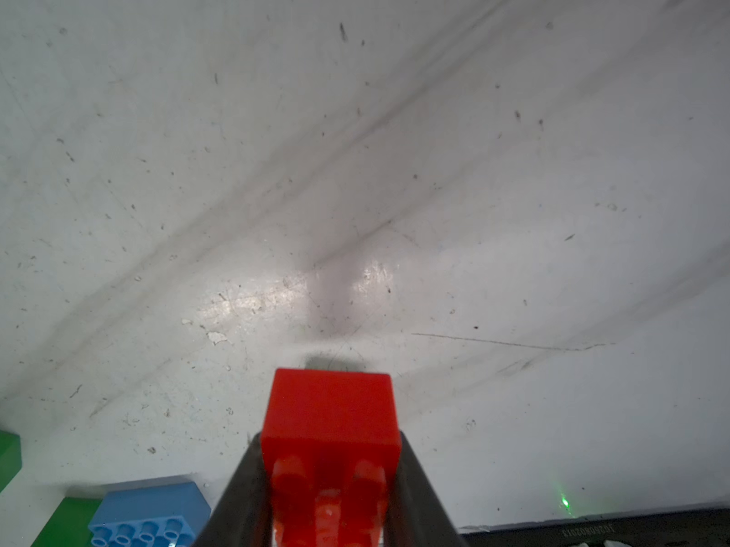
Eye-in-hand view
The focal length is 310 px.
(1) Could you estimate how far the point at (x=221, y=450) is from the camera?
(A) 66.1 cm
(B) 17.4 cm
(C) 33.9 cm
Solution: B
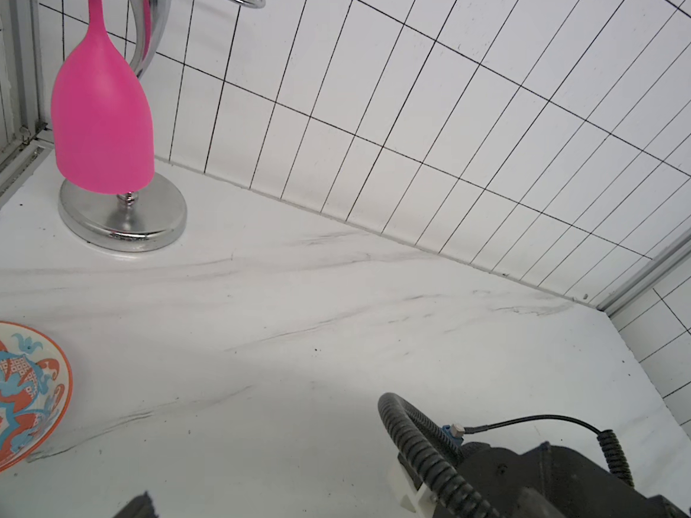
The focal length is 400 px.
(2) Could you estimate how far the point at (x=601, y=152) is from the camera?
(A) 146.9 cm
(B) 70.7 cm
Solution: B
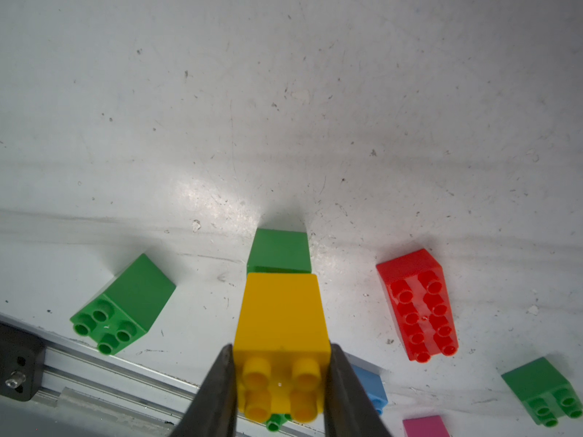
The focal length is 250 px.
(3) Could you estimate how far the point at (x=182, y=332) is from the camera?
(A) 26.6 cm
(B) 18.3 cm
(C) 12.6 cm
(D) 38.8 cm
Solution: B
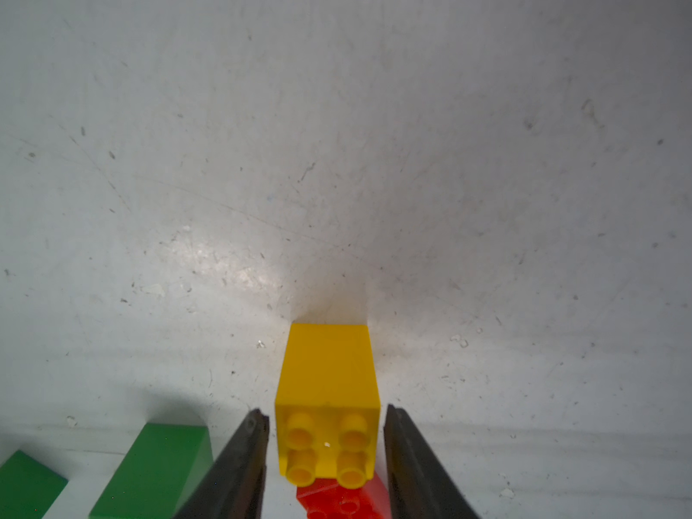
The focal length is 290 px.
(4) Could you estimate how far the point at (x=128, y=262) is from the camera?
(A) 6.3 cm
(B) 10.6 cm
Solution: B
